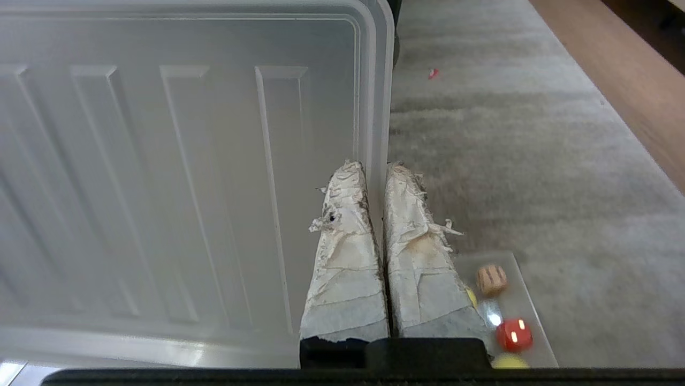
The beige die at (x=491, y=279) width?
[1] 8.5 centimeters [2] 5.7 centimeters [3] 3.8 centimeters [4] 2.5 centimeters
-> 2
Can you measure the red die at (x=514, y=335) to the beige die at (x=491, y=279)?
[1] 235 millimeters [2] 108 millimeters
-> 2
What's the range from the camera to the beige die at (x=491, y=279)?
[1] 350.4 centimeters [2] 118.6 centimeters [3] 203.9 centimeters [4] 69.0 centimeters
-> 4
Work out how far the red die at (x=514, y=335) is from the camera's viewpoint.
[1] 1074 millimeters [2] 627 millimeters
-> 2
